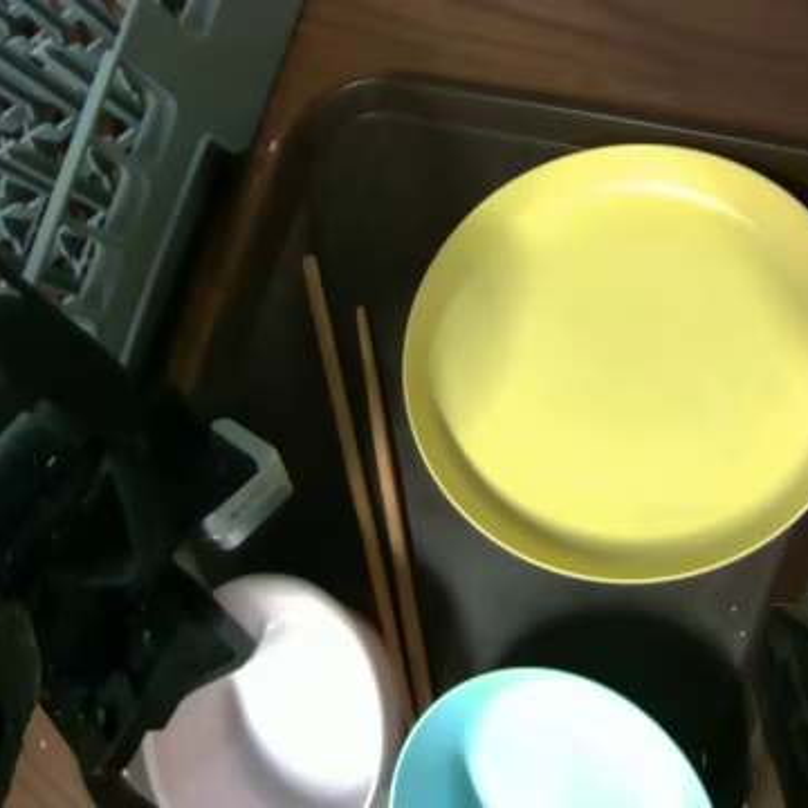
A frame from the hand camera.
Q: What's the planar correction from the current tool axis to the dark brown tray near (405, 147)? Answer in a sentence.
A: To center the dark brown tray near (405, 147) on the tool axis, the gripper moves 0.7cm to the right and 3.4cm up.
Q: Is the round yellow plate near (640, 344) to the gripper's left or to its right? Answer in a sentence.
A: With respect to the fingers, the round yellow plate near (640, 344) is located on the right.
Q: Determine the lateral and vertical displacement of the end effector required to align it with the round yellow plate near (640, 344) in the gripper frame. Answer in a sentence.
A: Aligning the claw with the round yellow plate near (640, 344) in the gripper frame takes 10.9cm to the right and 3.8cm down.
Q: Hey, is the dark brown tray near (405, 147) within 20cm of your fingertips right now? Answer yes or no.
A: No.
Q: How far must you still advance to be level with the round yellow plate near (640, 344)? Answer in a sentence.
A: Counting only the direction the gripper points, the round yellow plate near (640, 344) is ahead of the jaw tips by 22.8cm.
